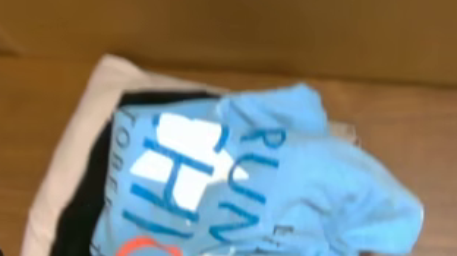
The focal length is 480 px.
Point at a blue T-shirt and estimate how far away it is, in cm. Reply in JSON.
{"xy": [251, 202], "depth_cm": 33.1}
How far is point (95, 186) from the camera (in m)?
0.394
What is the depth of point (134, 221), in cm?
34.7
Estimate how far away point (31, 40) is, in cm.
52.1
